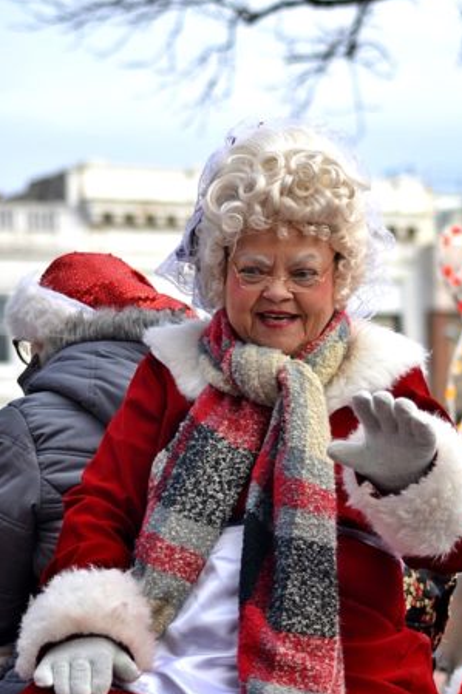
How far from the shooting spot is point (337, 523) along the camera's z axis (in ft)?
16.3

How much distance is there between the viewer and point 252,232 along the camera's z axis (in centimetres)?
512

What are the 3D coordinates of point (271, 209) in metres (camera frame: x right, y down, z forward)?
(0.08, -0.26, 5.05)

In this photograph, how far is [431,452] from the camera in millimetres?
4739

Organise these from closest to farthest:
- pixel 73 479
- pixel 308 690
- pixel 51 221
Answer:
pixel 308 690
pixel 73 479
pixel 51 221

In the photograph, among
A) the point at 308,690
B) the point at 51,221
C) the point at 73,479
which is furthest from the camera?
the point at 51,221

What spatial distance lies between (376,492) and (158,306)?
5.23ft

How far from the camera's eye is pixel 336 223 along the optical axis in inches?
201

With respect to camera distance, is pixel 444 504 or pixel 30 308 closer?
pixel 444 504

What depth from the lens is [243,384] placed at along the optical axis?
501 centimetres

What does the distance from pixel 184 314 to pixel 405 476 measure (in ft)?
5.37

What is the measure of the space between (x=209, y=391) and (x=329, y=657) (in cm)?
61

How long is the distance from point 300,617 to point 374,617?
0.26m

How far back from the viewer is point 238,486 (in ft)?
16.3

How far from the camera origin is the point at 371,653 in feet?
16.1

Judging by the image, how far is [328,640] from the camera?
474 centimetres

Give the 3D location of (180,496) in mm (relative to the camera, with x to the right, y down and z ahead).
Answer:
(-94, 275, 4926)

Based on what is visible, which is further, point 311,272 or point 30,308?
point 30,308

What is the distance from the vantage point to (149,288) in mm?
6450

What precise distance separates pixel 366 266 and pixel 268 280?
25cm

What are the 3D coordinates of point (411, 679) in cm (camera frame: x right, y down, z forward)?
(33, 62, 498)

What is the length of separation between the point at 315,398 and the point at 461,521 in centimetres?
35

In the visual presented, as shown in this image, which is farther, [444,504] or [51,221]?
[51,221]
